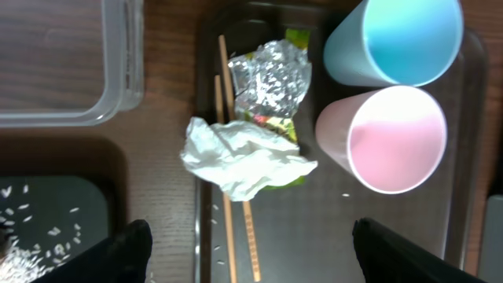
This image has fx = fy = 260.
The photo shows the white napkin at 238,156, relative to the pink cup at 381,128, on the left.
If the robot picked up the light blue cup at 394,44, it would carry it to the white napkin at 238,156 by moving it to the left in the frame.
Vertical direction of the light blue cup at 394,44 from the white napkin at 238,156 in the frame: up
